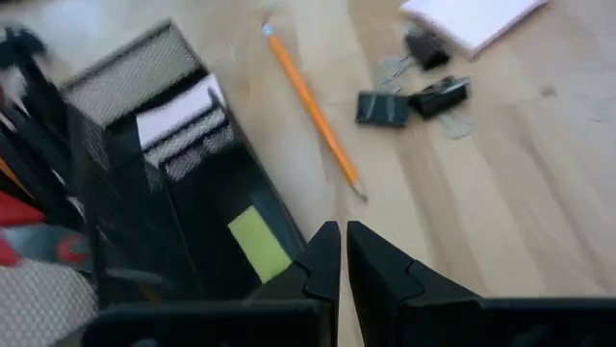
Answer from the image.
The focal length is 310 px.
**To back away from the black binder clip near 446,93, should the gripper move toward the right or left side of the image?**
left

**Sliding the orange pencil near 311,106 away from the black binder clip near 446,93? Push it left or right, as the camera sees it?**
left

